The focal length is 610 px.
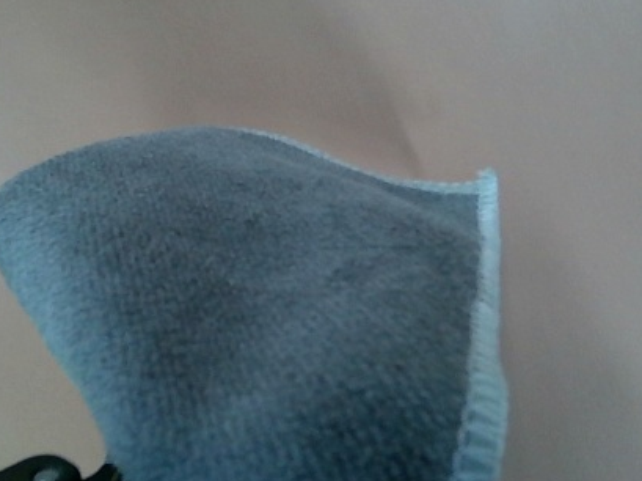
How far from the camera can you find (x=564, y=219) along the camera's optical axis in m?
0.239

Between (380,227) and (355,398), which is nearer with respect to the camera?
(355,398)

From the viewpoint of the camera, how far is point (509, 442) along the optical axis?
26.7 cm

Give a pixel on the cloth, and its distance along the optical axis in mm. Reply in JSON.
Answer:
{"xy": [272, 360], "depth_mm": 126}

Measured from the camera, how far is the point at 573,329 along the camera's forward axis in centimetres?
24.9

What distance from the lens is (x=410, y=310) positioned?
0.136m

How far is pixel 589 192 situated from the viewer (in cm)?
23.5

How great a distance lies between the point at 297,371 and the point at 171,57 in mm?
188

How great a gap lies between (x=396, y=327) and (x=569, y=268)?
0.136 meters

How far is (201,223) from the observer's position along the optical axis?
16.3 centimetres

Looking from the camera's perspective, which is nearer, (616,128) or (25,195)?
(25,195)

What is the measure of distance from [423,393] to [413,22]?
163 millimetres

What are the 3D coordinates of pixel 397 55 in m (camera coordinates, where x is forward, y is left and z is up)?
(0.239, -0.030, 0.073)

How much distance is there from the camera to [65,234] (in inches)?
5.50

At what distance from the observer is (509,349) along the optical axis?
257mm

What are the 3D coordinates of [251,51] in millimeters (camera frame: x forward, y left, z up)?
(253, 30, 81)

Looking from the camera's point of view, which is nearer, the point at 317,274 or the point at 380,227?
the point at 317,274
